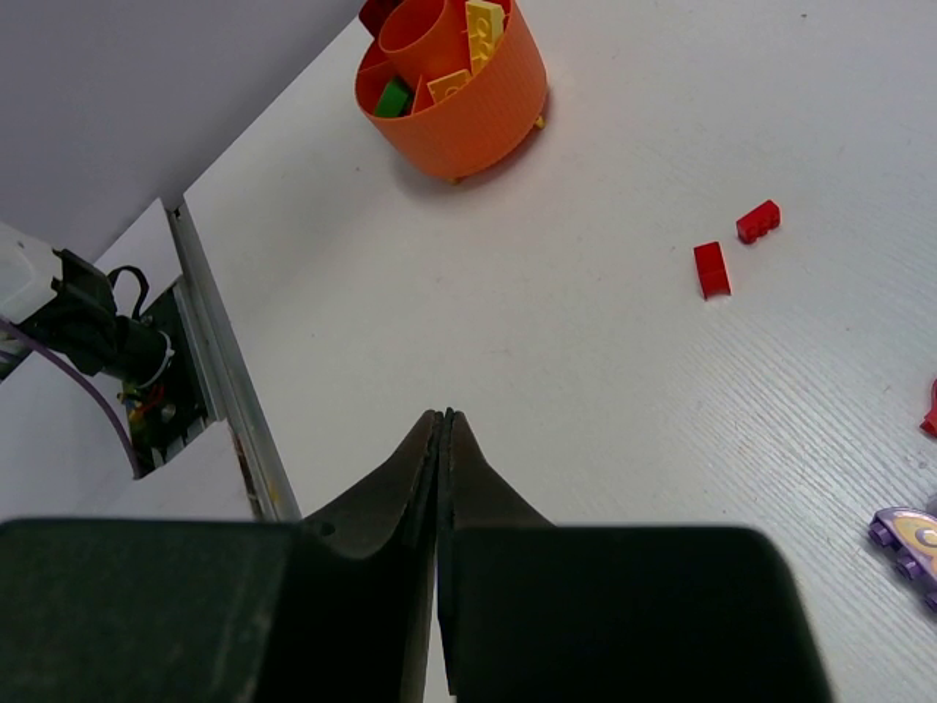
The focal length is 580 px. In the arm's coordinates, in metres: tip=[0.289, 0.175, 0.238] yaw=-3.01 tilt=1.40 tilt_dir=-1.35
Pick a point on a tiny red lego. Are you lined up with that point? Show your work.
Tiny red lego: pixel (763, 218)
Spot straight below the gripper: (638, 556)
Offset right in the image ~ 0.109 m
Offset up in the image ~ 0.188 m
Image right, in the arm's axes = (cos(yaw), sin(yaw)) = (cos(-3.01), sin(-3.01)) = (-0.991, -0.131)
Image up, in the arm's axes = (-sin(yaw), cos(yaw)) = (0.131, -0.991)
Move = offset right * image right + offset up * image up = 0.109 * (-0.991, -0.131) + 0.188 * (0.131, -0.991) = (-0.083, -0.201) m
Goal = tip + move = (0.289, 0.175) + (-0.083, -0.201) = (0.206, -0.026) m
Distance to move = sqrt((-0.083)**2 + (-0.201)**2) = 0.217 m
Lined up (within 0.02 m)? 0.217 >= 0.02, so no
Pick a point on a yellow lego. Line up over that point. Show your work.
Yellow lego: pixel (444, 87)
Spot straight below the gripper: (638, 556)
Offset right in the image ~ -0.081 m
Offset up in the image ~ 0.340 m
Image right, in the arm's axes = (cos(yaw), sin(yaw)) = (cos(-3.01), sin(-3.01)) = (-0.991, -0.131)
Image up, in the arm's axes = (-sin(yaw), cos(yaw)) = (0.131, -0.991)
Move = offset right * image right + offset up * image up = -0.081 * (-0.991, -0.131) + 0.340 * (0.131, -0.991) = (0.125, -0.326) m
Goal = tip + move = (0.289, 0.175) + (0.125, -0.326) = (0.414, -0.151) m
Distance to move = sqrt(0.125**2 + (-0.326)**2) = 0.349 m
Lined up already (within 0.02 m)? 0.349 >= 0.02, so no
